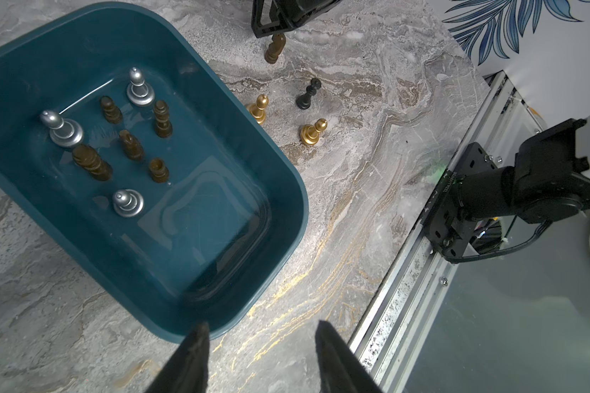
Prompt: Give the horizontal offset in the image from the fingertips to the silver pawn at pixel (65, 129).
Response: left by 17.0 centimetres

Prompt: up or down, gripper frame, gripper line to the silver pawn at pixel (65, 129), how far
Response: up by 4.8 centimetres

Prompt: Approach-axis distance from fingertips to the silver pawn at pixel (65, 129), please.
Response: approx. 14.5 centimetres

